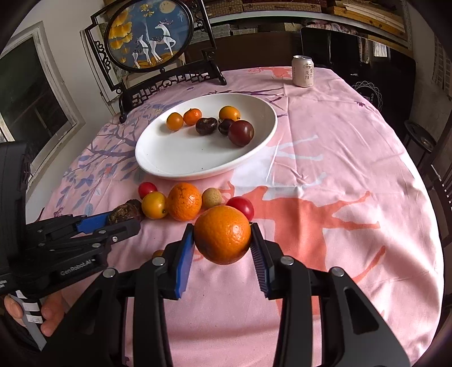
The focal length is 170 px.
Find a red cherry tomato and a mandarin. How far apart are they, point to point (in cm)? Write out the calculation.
Red cherry tomato: pixel (240, 203), depth ≈ 18.0 cm
Mandarin: pixel (222, 232), depth ≈ 10.1 cm
Offset in the image plane ≈ 2.1 cm
Depth offset = 18.0 - 10.1 = 7.9 cm
Distance = sqrt(offset in the image plane^2 + depth offset^2) = sqrt(2.1^2 + 7.9^2) = 8.2 cm
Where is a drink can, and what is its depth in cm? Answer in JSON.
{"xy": [302, 64], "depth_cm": 35.0}
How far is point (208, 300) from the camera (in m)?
0.144
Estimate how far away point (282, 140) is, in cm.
26.4
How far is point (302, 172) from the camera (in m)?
0.217
